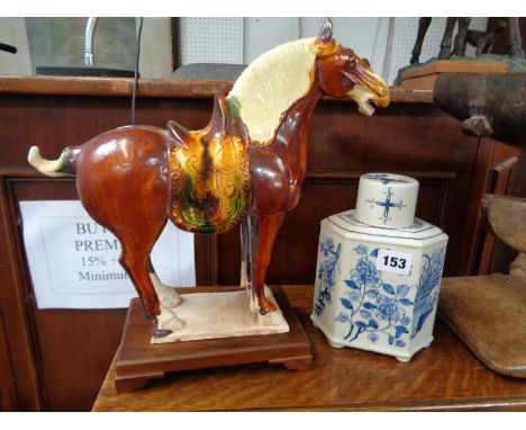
What is the length of the wooden plinth seen at (207, 350) at its widest or tallest, whichever is longer? Tell me briefly.
Physically, the wooden plinth seen at (207, 350) is about 9.6 inches in length.
please estimate depth for the white paper sign seen at (90, 257)
Tell me briefly.
The distance from the camera to the white paper sign seen at (90, 257) is 29.6 inches.
Before the grasp: does the blue and white tea caddy fit within a 20 inches grip aperture?
Yes.
Looking at this picture, how long is the white paper sign seen at (90, 257)? Tell me briefly.
The real-world length of the white paper sign seen at (90, 257) comes to approximately 11.8 inches.
